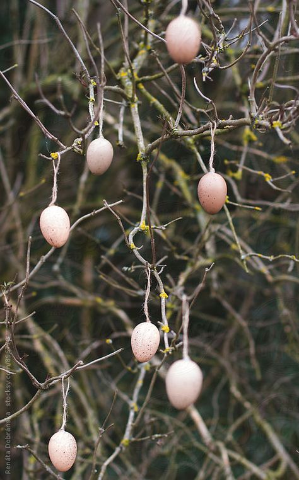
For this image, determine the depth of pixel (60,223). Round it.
Roughly 92 centimeters from the viewpoint.
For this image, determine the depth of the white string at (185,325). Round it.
Roughly 80 centimeters from the viewpoint.
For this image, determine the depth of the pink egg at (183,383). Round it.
Roughly 85 centimeters from the viewpoint.
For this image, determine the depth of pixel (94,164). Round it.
Roughly 100 centimeters from the viewpoint.
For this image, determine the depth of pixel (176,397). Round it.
Roughly 86 centimeters from the viewpoint.
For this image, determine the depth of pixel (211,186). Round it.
Roughly 94 centimeters from the viewpoint.
